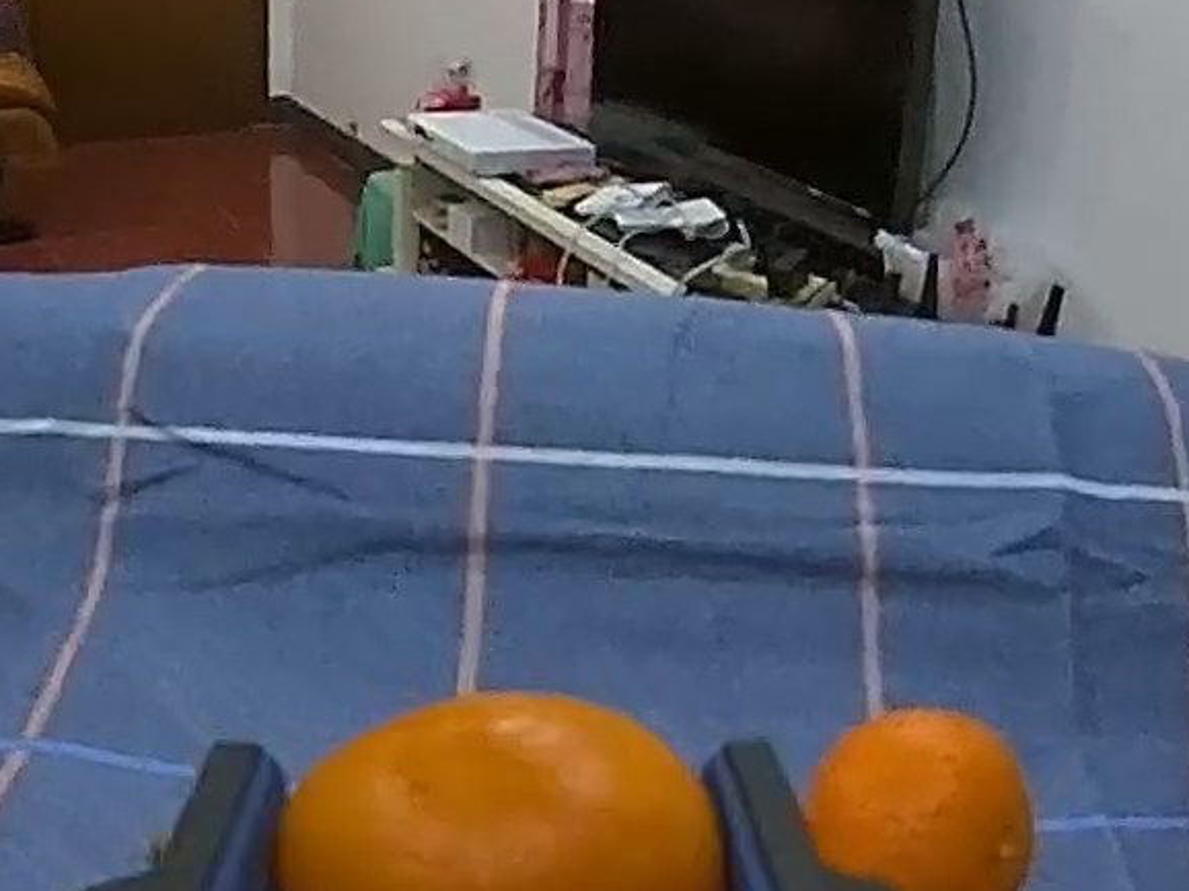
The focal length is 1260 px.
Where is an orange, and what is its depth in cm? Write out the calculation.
Pixel: (505, 869)
Opposite edges: (278, 877), (723, 877)
Apparent size = 723 - 278 = 445 px
True size ≈ 3.8 cm
Distance from the camera = focal length * true size / apparent size = 1260 * 3.8 / 445 = 10.8 cm
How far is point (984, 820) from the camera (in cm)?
19.2
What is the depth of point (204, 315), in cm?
31.7
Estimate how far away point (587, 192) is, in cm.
189.9
